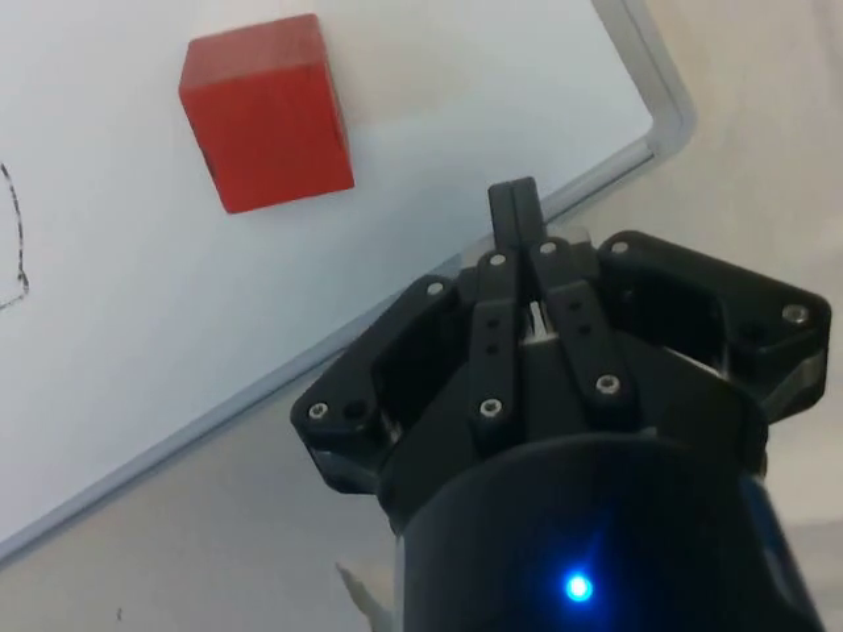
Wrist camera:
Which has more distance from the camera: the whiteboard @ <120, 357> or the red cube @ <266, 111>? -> whiteboard
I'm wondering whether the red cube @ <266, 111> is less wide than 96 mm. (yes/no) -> yes
